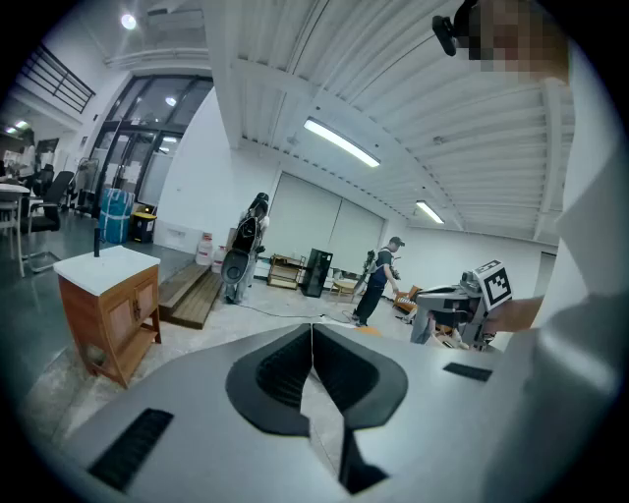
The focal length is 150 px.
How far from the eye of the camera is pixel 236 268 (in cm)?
170.1

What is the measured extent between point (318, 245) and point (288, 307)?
1.861 m

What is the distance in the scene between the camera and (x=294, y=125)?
1894 mm

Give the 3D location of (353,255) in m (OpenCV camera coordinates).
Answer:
(1.196, 0.091, 4.242)

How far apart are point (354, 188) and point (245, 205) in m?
2.783

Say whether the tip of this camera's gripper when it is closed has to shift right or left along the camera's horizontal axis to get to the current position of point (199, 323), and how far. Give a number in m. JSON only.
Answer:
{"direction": "left", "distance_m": 1.123}

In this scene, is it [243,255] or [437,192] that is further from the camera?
[437,192]

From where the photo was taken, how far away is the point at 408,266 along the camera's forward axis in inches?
178.06

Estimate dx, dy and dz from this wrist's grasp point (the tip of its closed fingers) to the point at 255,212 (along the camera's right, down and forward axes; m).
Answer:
(-0.765, -0.586, 1.746)

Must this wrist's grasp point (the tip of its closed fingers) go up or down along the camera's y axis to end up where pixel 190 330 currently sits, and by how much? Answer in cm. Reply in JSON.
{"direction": "down", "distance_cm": 70.7}

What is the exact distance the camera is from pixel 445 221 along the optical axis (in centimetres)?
339.6

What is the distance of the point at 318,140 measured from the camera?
2177 mm

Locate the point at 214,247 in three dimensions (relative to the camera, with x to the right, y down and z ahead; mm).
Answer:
(-1953, -116, 2664)

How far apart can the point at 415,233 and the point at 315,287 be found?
4029mm

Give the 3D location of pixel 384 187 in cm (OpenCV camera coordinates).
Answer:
(170.4, -155.1, 312.6)

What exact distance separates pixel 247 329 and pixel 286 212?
8.342ft

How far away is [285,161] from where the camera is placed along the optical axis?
2.917m

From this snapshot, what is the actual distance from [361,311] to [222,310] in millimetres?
2234

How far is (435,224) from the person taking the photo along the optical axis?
3.822 m

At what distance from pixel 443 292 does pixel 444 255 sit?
4938 mm

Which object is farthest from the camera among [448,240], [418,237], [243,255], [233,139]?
[418,237]

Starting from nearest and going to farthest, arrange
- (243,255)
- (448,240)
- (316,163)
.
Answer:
(243,255), (316,163), (448,240)

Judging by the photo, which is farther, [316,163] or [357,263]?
[357,263]

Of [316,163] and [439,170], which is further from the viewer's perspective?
[316,163]

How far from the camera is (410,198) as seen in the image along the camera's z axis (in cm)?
316.3

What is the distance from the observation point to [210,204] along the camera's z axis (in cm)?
252.4

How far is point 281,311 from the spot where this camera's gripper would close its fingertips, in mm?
2276
